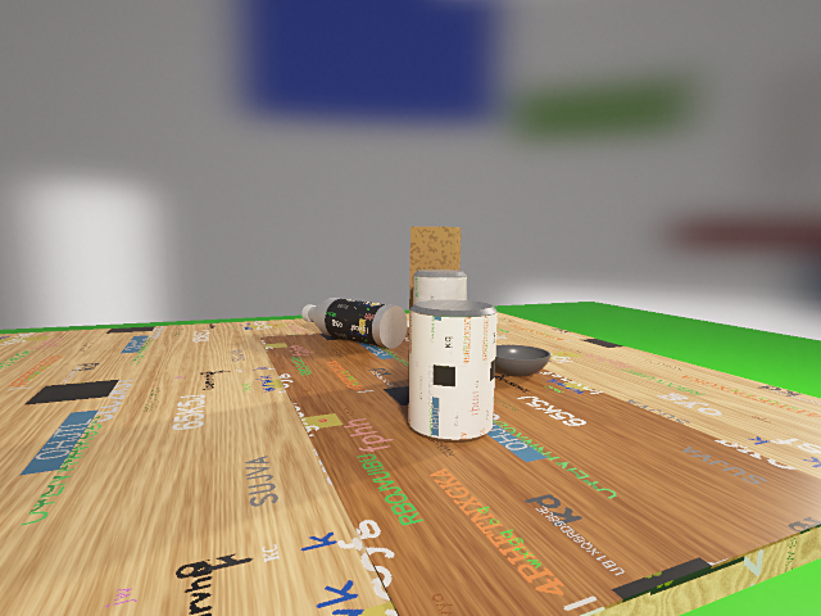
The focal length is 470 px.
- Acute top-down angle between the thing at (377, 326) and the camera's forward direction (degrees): 51°
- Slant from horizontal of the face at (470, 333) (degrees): 90°
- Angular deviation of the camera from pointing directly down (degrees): 82°
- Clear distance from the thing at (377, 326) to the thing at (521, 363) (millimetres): 161 mm
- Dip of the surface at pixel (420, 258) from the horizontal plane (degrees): 90°
